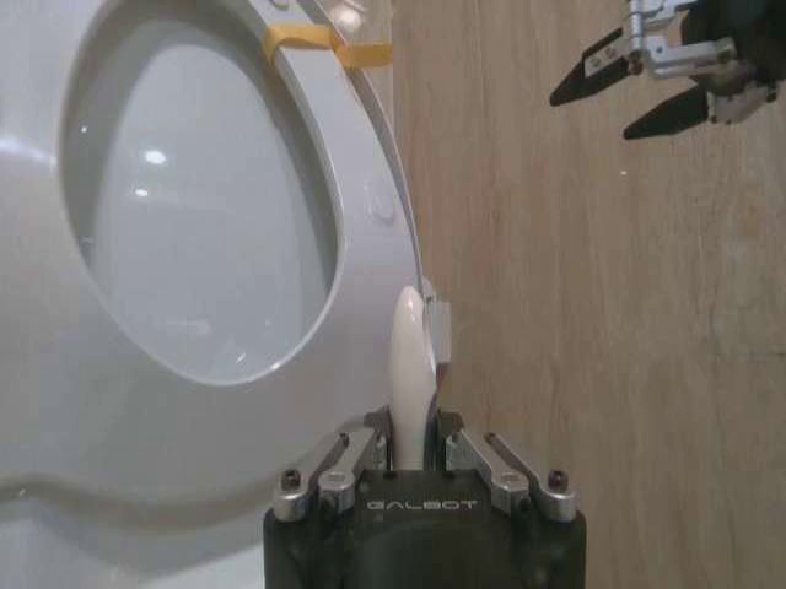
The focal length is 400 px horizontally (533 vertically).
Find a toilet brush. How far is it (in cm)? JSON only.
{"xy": [408, 368], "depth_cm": 17.7}
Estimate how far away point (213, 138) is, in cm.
38.3
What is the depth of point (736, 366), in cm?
45.8
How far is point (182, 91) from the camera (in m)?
0.37
